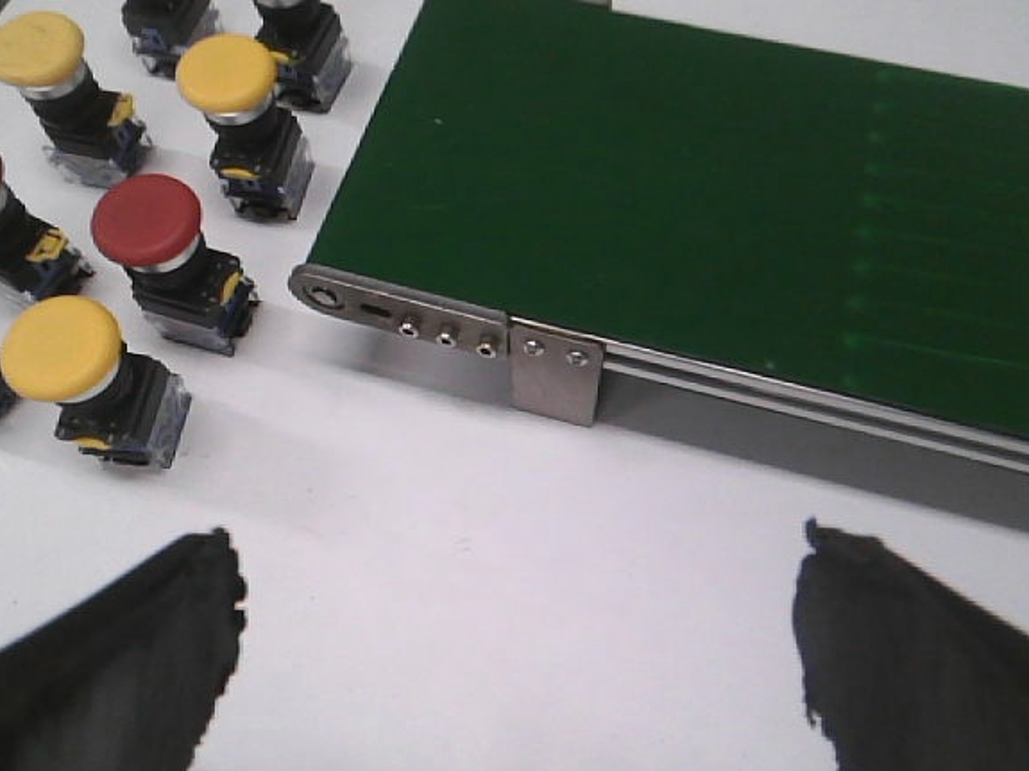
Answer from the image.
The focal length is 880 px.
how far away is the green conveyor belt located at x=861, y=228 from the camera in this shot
around 31 centimetres
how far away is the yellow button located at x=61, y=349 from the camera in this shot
around 29 centimetres
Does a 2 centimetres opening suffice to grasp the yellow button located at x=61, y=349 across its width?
no
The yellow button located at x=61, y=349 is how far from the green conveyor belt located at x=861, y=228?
around 27 centimetres
